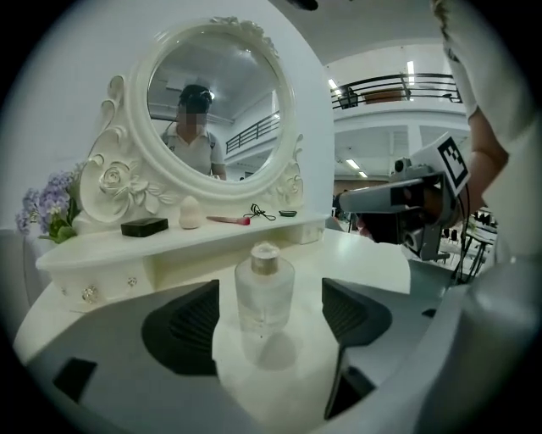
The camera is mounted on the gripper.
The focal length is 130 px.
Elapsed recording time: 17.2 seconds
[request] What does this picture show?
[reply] A gripper's two dark jaws are on either side of a clear bottle on a white dressing table with an ornate oval mirror, a few small items and purple flowers, while another handheld device is visible on the right.
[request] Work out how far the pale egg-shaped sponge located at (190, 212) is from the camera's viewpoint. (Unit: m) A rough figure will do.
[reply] 0.20 m.
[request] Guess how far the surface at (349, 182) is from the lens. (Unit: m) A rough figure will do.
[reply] 4.78 m.
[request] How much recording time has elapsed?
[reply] The elapsed recording time is 17.2 seconds.
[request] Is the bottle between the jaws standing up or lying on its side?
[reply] It is standing upright.
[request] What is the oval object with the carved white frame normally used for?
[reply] Looking at your reflection.
